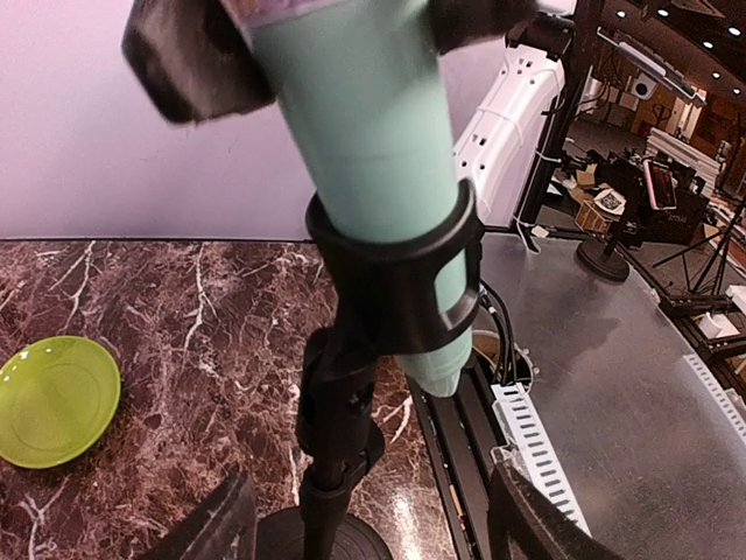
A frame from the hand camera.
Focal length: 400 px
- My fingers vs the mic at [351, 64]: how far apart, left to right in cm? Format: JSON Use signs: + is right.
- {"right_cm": -0.4}
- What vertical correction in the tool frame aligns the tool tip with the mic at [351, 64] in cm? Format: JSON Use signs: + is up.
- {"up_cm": 9.5}
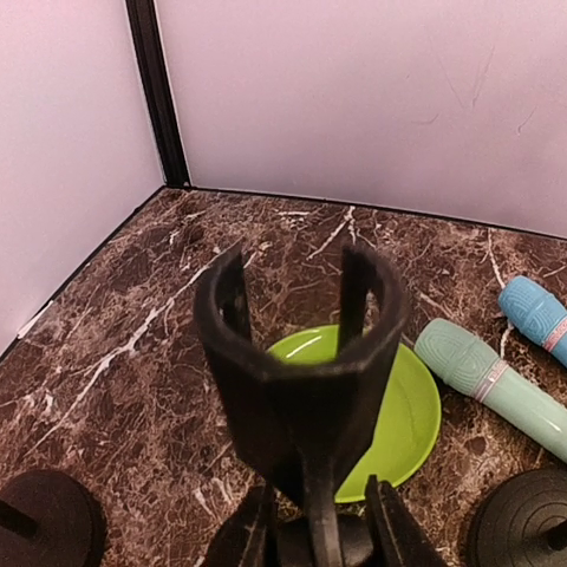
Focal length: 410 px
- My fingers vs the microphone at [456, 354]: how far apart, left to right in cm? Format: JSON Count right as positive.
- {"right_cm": 10.4}
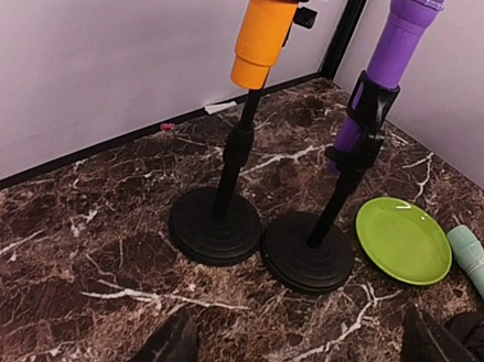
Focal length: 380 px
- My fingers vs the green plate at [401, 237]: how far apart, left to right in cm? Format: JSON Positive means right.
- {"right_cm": 15.1}
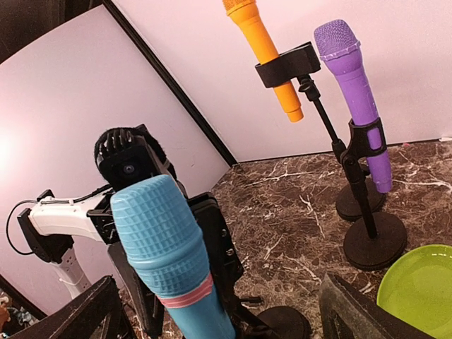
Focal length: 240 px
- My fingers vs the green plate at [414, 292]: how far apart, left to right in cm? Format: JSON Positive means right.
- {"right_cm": 26.4}
